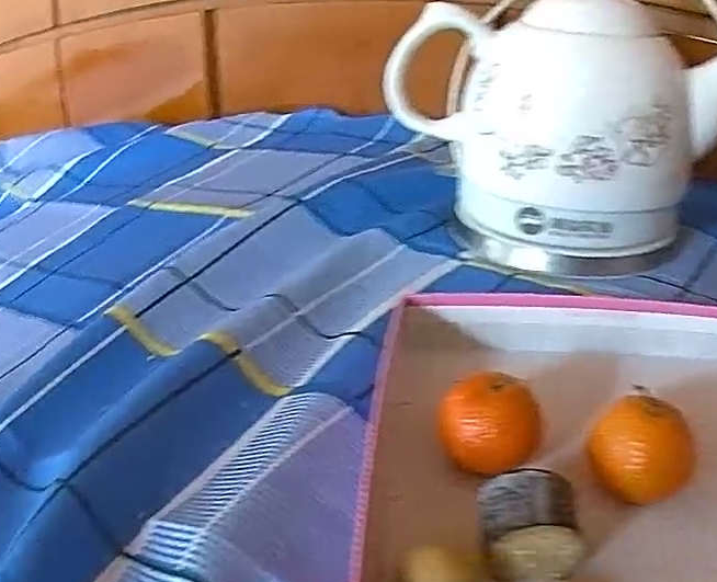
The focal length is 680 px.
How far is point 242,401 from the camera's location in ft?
0.98

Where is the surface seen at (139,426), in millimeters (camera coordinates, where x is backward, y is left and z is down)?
(-273, 94, 51)

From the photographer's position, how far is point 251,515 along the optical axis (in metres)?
0.22

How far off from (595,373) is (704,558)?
0.367ft

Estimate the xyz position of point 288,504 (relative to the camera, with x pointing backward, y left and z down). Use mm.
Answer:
(-226, 25, 72)

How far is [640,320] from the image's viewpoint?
0.982ft

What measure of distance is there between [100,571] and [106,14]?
0.85 m

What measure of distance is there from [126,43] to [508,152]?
68.5 centimetres

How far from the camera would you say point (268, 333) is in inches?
13.26

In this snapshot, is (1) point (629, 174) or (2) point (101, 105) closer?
(1) point (629, 174)

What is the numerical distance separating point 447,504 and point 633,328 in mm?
136

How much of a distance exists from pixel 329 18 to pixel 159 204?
0.867 feet

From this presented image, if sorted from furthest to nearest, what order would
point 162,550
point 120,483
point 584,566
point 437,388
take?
point 437,388 > point 120,483 > point 162,550 > point 584,566

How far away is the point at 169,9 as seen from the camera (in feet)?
2.58

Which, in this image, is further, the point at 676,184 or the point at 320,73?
the point at 320,73

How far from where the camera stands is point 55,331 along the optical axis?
0.39 m

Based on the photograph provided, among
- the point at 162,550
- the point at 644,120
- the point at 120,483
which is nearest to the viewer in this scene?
the point at 162,550

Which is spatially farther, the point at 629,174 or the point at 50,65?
the point at 50,65

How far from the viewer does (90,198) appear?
608 mm

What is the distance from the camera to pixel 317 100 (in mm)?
722

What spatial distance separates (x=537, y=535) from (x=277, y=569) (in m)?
0.08

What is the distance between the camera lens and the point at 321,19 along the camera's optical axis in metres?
0.67

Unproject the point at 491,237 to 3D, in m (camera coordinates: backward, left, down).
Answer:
(-0.409, -0.079, -0.034)
